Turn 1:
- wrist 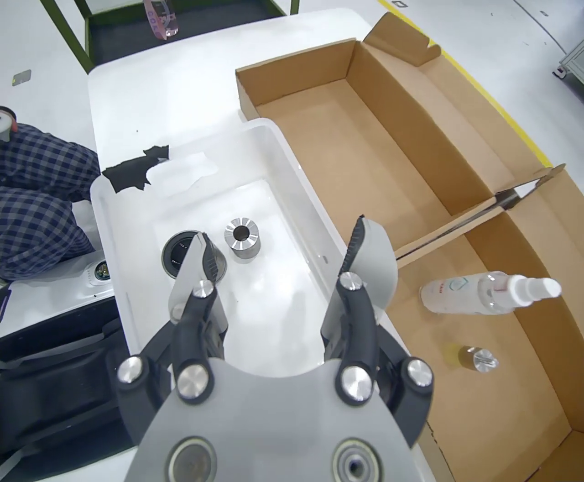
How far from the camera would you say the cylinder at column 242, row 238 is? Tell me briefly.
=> Approximately 24.7 centimetres.
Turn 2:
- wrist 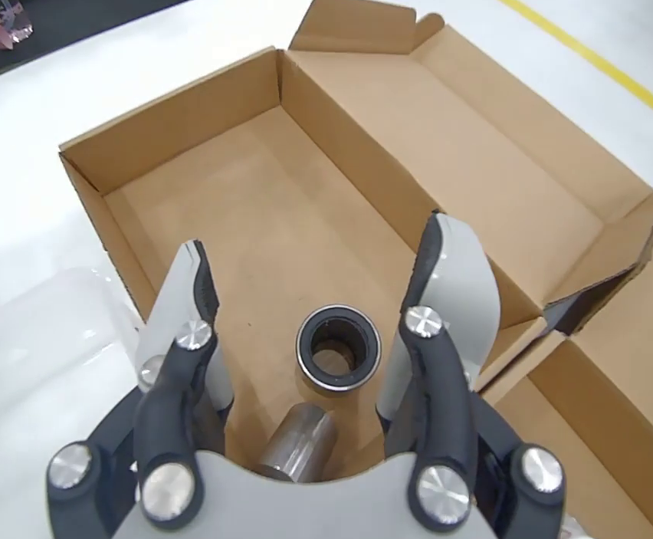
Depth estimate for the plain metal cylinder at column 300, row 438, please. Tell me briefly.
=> The camera is 23.1 centimetres from the plain metal cylinder at column 300, row 438.
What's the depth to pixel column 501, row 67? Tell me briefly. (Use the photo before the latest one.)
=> It's roughly 146.3 centimetres from the lens.
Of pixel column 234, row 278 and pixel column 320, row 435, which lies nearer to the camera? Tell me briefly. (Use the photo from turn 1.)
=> I'd say pixel column 320, row 435.
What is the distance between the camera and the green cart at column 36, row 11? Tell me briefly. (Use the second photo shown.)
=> The green cart at column 36, row 11 sits about 70.3 centimetres away.
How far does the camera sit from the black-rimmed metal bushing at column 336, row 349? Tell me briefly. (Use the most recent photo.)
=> Estimated at 27.5 centimetres.
